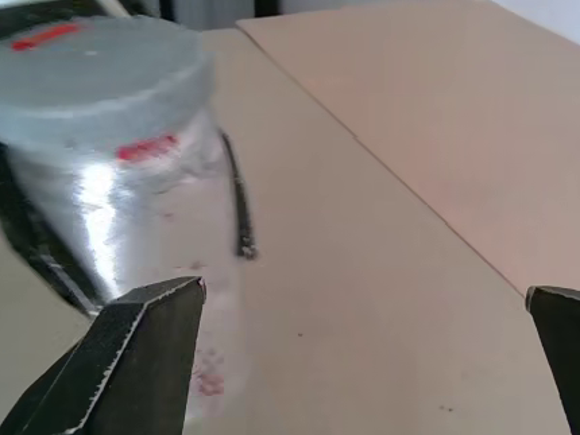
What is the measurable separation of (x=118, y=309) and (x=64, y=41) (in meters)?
0.088

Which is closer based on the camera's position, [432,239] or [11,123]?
[11,123]

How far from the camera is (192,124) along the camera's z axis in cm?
12.8

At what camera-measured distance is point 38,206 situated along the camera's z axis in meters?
0.135

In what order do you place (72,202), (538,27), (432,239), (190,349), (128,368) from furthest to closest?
(538,27) → (432,239) → (72,202) → (190,349) → (128,368)

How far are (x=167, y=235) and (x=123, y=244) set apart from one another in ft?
0.036

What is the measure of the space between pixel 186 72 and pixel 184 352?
0.213 feet

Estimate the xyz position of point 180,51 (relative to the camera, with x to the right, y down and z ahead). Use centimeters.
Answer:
(-2.6, -3.9, 13.0)

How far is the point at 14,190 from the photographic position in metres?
0.144

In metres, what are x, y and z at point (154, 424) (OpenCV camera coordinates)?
(-0.019, 0.029, 0.075)

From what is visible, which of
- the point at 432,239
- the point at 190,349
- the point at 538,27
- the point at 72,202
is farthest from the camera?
the point at 538,27

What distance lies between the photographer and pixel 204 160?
13.5 cm

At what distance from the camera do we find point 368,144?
475mm

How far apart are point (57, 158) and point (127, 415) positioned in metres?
0.071

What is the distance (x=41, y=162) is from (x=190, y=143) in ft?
0.108

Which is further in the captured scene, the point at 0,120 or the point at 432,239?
the point at 432,239

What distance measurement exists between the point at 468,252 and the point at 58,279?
11.52 inches

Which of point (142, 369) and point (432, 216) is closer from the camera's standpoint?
point (142, 369)

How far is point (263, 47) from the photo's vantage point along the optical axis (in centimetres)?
64.8

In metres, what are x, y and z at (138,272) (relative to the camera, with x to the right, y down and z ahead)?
(-0.039, 0.014, 0.138)

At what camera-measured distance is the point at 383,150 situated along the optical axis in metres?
0.468

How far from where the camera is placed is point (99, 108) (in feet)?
0.369

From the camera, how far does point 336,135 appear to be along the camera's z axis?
48.8cm
